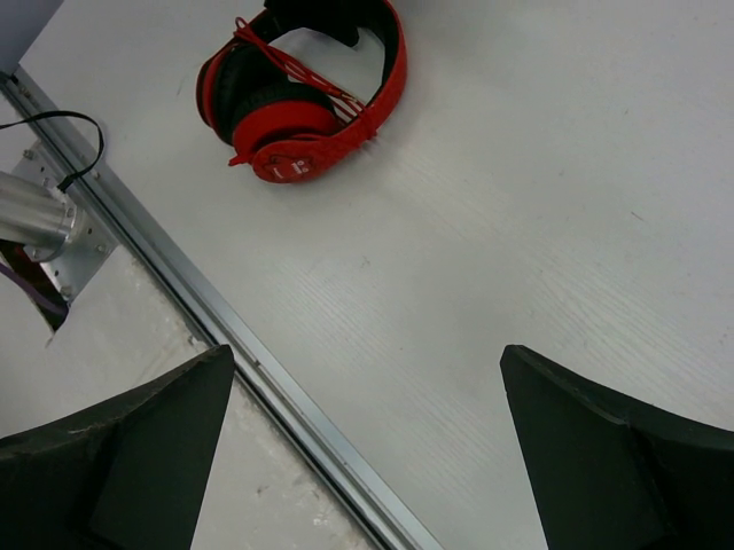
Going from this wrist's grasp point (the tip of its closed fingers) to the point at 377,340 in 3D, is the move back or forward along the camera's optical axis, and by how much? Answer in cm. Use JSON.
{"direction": "forward", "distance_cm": 21.3}

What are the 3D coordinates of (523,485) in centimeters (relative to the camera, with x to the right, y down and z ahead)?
(10.4, 14.3, 31.0)

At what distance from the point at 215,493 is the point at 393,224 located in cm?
27.3

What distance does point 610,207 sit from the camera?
322mm

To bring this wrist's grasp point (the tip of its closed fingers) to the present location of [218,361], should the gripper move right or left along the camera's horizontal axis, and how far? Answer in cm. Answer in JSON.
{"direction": "left", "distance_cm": 4.4}

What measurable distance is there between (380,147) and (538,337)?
0.670 feet

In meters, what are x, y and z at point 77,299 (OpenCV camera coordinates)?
(-0.310, 0.022, 0.469)

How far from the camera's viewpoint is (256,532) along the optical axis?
36.1cm

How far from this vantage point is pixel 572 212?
330 millimetres

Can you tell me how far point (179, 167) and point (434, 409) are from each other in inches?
13.67

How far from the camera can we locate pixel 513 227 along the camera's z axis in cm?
34.2

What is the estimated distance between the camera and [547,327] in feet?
1.058

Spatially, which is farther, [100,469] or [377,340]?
[377,340]

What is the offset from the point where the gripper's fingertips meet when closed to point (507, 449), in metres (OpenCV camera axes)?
(0.097, 0.098, 0.169)

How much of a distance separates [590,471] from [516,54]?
1.184ft

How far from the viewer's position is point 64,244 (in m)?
0.480

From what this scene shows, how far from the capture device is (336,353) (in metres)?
0.371

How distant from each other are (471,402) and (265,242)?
226mm

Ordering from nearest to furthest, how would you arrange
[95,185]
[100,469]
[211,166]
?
[100,469] → [211,166] → [95,185]

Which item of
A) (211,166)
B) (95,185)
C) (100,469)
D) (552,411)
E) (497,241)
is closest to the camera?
(100,469)

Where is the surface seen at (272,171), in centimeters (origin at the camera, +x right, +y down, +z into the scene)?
(-8.1, -8.7, 36.4)

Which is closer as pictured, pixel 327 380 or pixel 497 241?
pixel 497 241

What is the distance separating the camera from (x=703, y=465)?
60mm

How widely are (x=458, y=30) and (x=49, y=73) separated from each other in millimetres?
510

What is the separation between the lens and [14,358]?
48.7 centimetres

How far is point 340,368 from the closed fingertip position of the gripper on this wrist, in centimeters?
22.7
